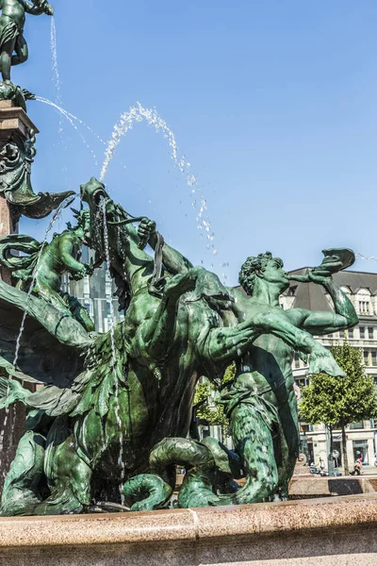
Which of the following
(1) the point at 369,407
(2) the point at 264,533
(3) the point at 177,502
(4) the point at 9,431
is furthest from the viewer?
(1) the point at 369,407

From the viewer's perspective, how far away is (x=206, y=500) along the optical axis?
611cm

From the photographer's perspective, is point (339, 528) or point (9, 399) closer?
point (339, 528)

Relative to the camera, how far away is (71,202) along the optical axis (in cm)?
962

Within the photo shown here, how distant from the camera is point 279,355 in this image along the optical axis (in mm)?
6930

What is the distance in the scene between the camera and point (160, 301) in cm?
645

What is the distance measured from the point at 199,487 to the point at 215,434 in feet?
184

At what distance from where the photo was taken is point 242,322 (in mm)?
6754

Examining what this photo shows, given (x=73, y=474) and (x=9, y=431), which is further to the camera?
(x=9, y=431)

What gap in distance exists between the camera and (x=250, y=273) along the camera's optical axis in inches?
295

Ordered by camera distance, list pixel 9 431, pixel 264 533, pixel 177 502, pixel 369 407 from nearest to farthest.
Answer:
1. pixel 264 533
2. pixel 177 502
3. pixel 9 431
4. pixel 369 407

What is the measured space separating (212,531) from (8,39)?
7.87m

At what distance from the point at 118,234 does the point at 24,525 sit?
322 cm

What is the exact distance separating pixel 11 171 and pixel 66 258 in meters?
1.93

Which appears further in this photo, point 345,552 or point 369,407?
point 369,407

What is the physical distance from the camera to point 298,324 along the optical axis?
23.0 feet

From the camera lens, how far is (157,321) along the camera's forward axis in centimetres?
634

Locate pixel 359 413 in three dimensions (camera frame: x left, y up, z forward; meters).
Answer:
(-9.45, -7.21, 44.88)

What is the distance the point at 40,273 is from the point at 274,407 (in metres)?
3.03

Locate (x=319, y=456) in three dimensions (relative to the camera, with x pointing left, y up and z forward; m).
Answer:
(-10.36, -13.73, 64.50)

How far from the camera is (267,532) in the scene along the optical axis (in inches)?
183

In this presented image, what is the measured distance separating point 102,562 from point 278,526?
1037 mm

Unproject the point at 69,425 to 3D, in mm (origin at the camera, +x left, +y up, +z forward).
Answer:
(1051, -1259, 7164)
